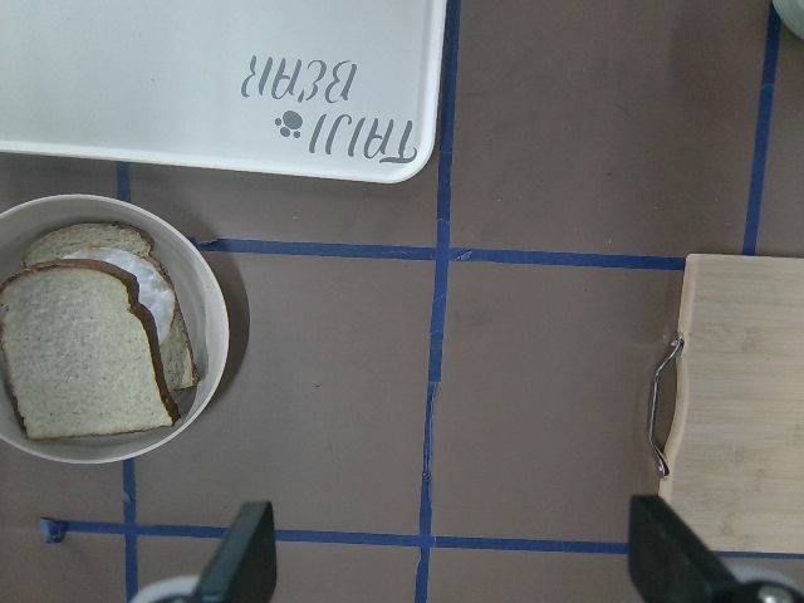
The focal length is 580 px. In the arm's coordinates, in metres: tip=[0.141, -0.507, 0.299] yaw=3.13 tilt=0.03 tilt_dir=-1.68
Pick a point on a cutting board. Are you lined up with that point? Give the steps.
Cutting board: at (735, 442)
Going straight down, the gripper lands at: (420, 344)
Error right in the picture ≈ 0.245 m
Error up in the picture ≈ -0.083 m
Picture right, in the arm's axes = (cos(yaw), sin(yaw)) = (cos(3.13), sin(3.13)) = (-1.000, 0.012)
Picture up, in the arm's axes = (-sin(yaw), cos(yaw)) = (-0.012, -1.000)
Move = error right · picture right + error up · picture up = 0.245 · (-1.000, 0.012) + (-0.083) · (-0.012, -1.000) = (-0.244, 0.086) m
Goal = tip + move = (0.141, -0.507) + (-0.244, 0.086) = (-0.103, -0.421) m
Distance to move = √((-0.244)² + 0.086²) = 0.259 m
Lined up (within 0.02 m)? 0.259 ≥ 0.02, so no
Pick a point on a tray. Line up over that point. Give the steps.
Tray: at (280, 87)
Going straight down, the gripper lands at: (420, 344)
Error right in the picture ≈ -0.097 m
Error up in the picture ≈ 0.196 m
Picture right, in the arm's axes = (cos(yaw), sin(yaw)) = (cos(3.13), sin(3.13)) = (-1.000, 0.012)
Picture up, in the arm's axes = (-sin(yaw), cos(yaw)) = (-0.012, -1.000)
Move = error right · picture right + error up · picture up = -0.097 · (-1.000, 0.012) + 0.196 · (-0.012, -1.000) = (0.095, -0.197) m
Goal = tip + move = (0.141, -0.507) + (0.095, -0.197) = (0.236, -0.704) m
Distance to move = √(0.095² + (-0.197)²) = 0.219 m
Already lined up (within 0.02 m)? 0.219 ≥ 0.02, so no
